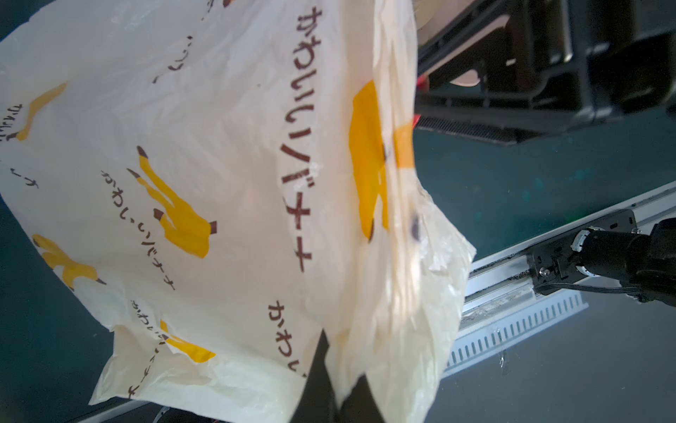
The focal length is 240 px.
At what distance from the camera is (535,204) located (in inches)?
13.87

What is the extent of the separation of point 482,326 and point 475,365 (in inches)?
2.06

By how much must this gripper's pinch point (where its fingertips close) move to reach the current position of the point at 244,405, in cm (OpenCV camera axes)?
(-6.5, 8.2, 7.2)

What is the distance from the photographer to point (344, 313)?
3.31 inches

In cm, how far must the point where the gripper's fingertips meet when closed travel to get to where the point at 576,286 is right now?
42.6

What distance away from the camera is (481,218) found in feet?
1.11

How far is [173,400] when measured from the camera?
178mm

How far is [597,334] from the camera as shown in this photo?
36.8cm

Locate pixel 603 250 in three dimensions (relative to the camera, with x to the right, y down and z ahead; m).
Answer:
(0.363, 0.056, 0.318)

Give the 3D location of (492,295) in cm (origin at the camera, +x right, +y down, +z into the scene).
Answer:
(22.7, 12.1, 34.2)

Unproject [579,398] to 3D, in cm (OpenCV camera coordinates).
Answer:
(37.7, 27.7, 36.3)

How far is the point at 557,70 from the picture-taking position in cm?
8.9

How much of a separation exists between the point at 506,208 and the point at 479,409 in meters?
0.27

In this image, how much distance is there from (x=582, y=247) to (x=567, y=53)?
389mm

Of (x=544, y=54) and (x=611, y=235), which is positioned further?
(x=611, y=235)

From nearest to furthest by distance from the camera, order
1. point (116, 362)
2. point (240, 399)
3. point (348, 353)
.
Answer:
point (348, 353)
point (240, 399)
point (116, 362)

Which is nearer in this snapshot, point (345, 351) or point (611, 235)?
point (345, 351)

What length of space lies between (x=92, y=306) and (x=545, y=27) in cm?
33.7

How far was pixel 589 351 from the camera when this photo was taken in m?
0.37

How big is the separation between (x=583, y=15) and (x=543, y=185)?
35.0 cm

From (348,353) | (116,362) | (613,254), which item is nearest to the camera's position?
(348,353)

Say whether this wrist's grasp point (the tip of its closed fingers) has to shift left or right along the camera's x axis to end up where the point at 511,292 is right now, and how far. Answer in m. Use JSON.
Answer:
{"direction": "right", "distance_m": 0.258}

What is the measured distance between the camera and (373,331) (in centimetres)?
7.3

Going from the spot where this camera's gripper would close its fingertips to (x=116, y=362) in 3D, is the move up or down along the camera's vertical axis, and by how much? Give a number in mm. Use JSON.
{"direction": "down", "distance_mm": 79}

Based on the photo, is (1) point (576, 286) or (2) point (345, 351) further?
(1) point (576, 286)

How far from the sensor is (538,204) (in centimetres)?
35.3

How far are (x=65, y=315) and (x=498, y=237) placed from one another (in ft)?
1.79
